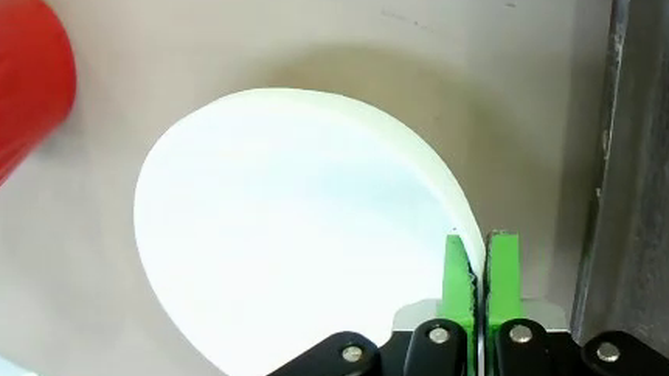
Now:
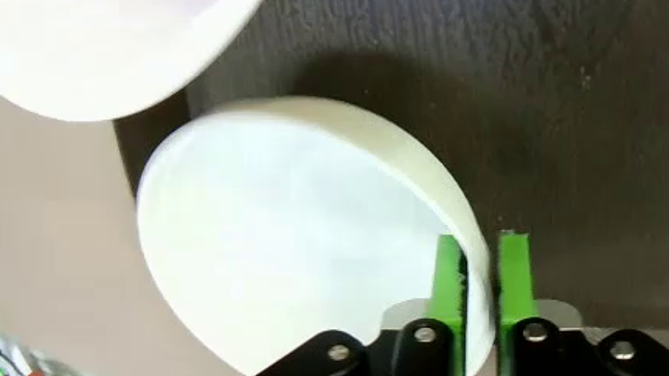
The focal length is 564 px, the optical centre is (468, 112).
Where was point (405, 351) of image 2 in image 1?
on the gripper
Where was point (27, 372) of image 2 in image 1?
out of view
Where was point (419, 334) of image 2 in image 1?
on the gripper
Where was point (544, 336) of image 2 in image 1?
on the gripper
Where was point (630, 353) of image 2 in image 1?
on the gripper
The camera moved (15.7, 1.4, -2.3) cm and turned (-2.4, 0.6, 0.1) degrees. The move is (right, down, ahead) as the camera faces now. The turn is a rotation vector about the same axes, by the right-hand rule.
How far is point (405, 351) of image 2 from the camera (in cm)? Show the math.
Same point in image 1: it moves with the camera, so can't triangulate
Depth ≈ 9.7 cm
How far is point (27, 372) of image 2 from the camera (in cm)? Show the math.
Same point in image 1: out of view, so can't triangulate
Depth ≈ 56.4 cm
